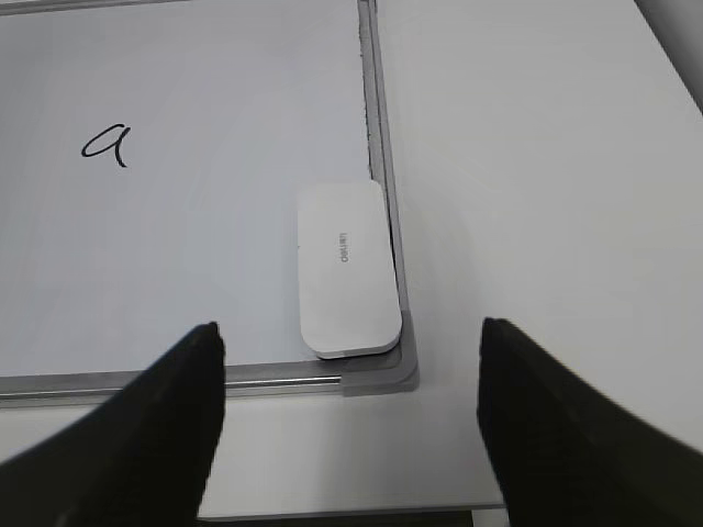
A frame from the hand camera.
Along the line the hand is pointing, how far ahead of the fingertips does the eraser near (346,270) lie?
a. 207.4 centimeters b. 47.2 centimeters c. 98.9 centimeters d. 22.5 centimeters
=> d
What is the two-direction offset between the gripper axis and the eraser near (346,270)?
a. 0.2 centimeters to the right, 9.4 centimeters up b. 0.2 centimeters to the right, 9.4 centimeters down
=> b
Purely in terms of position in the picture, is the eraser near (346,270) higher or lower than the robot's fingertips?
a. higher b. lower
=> a
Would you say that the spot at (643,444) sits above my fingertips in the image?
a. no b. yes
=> a
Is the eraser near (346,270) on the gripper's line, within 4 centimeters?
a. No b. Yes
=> a
